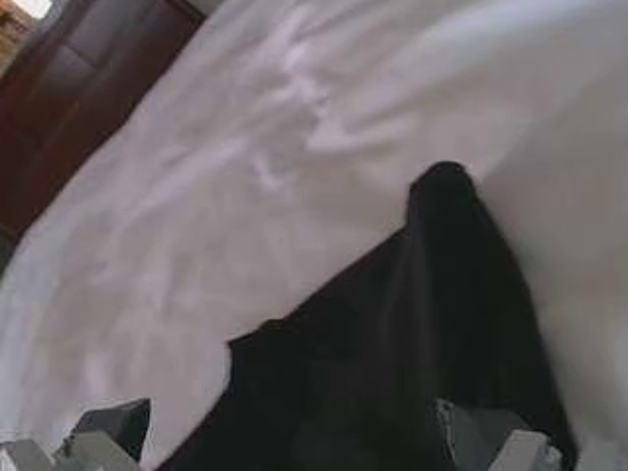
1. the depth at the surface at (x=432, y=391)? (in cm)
About 28.0cm.
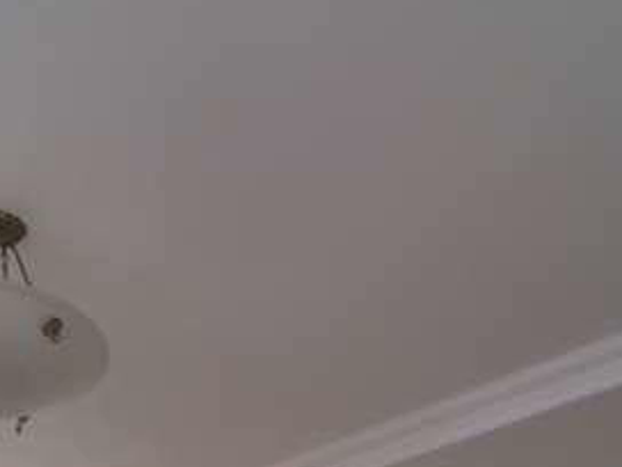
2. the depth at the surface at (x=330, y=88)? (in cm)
About 194.0cm.
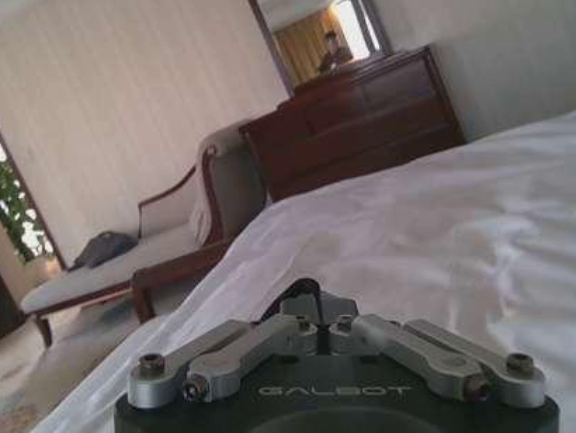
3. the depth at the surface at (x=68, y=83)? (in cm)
About 392.3cm.
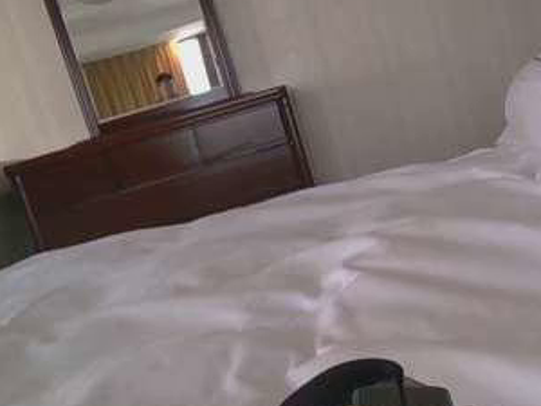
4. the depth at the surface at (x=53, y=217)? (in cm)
About 295.5cm.
